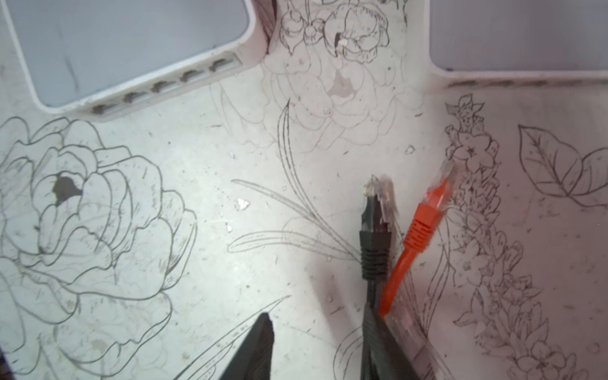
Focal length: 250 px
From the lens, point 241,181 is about 132 mm away.
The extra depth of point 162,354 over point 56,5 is 28 mm.
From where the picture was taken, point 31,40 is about 115 mm away.
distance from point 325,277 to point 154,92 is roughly 119 mm
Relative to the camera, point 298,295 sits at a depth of 133 mm.
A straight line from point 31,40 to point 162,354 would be 152 mm long.
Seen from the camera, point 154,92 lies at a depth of 124 mm.
